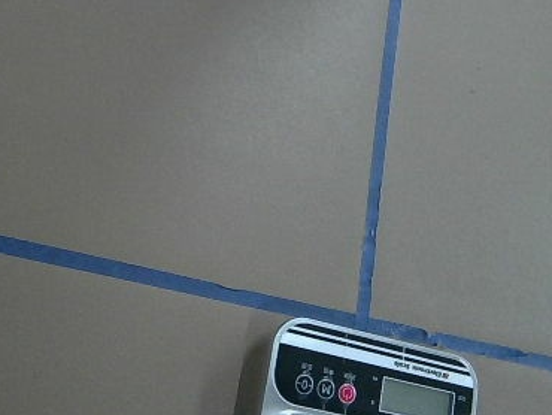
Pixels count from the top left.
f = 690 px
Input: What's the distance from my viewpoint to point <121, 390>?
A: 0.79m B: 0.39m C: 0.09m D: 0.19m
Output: B: 0.39m
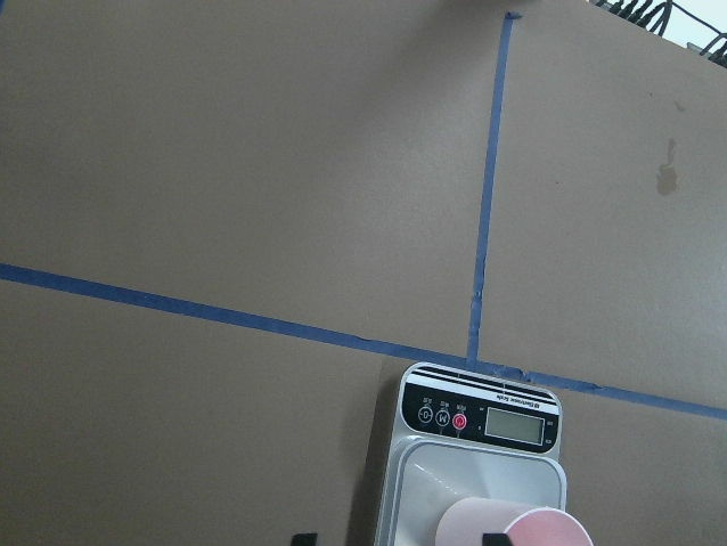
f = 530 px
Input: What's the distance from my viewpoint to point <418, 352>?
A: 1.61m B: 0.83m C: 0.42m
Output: C: 0.42m
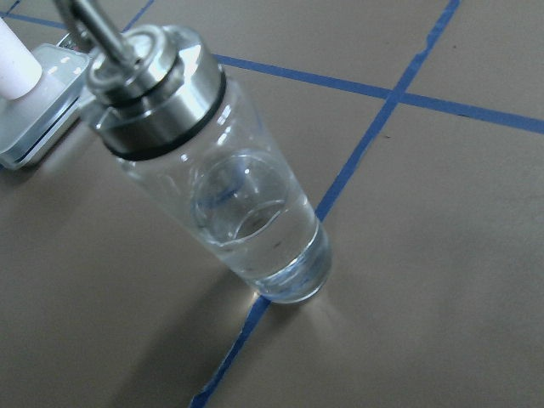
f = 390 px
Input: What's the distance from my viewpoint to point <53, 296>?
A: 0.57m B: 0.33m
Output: B: 0.33m
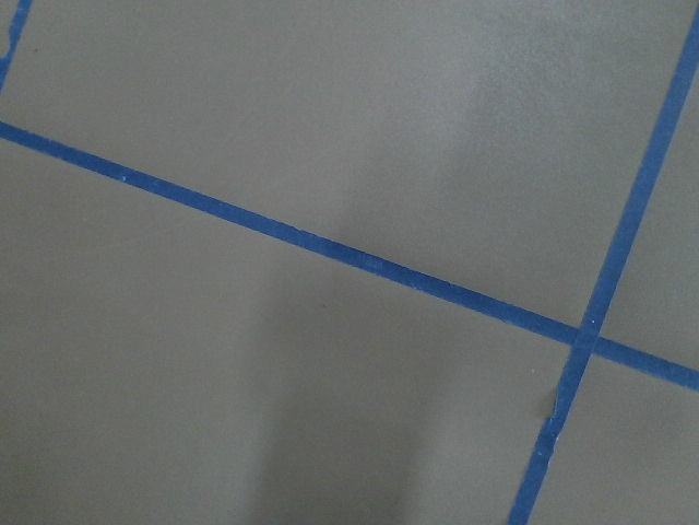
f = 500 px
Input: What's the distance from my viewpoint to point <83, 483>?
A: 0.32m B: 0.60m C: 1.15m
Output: A: 0.32m
